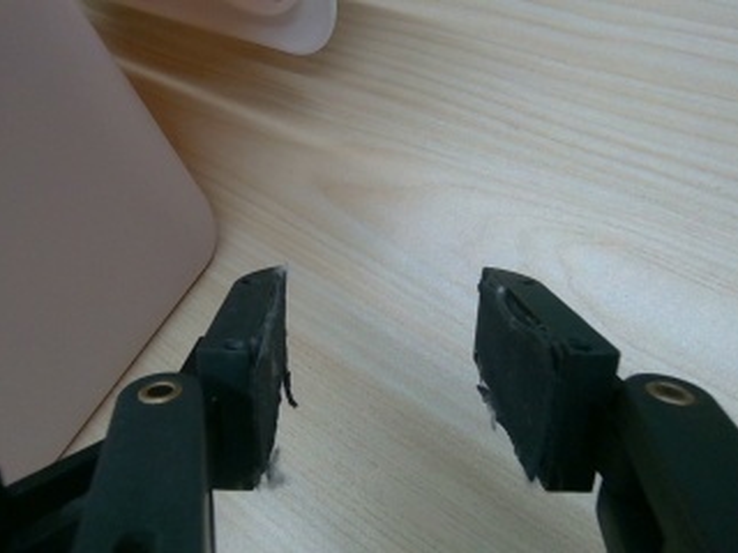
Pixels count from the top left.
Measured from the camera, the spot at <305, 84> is 22 cm away.
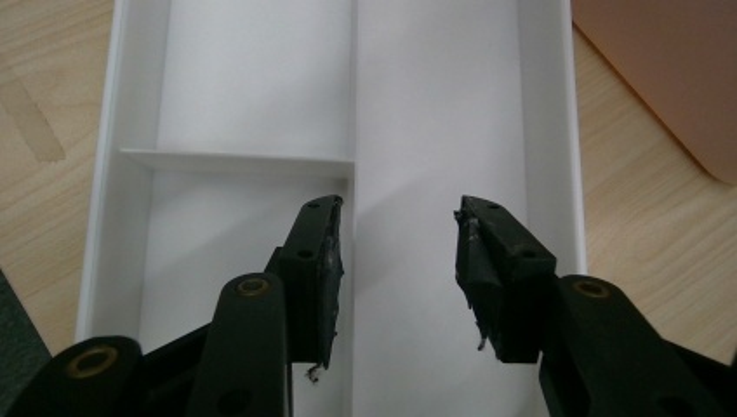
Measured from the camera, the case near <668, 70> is 17 cm away.
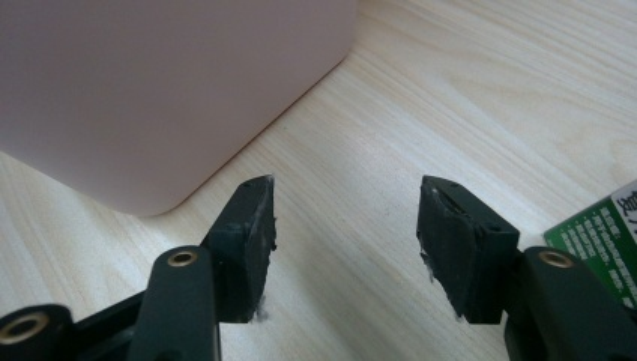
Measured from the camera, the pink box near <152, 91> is 10 cm away.
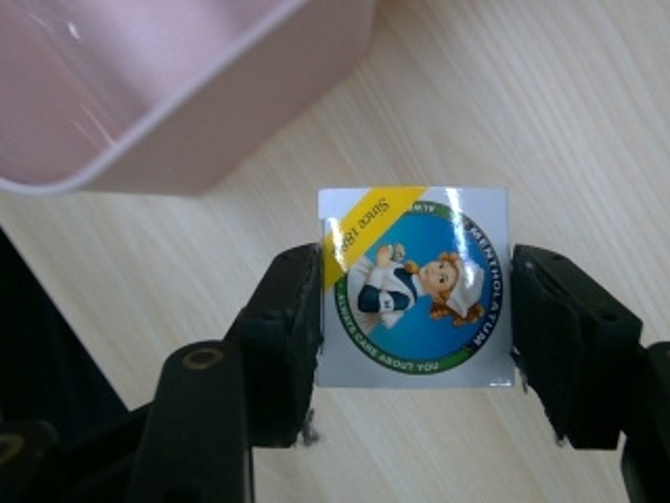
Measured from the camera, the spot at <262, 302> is 8 cm away.
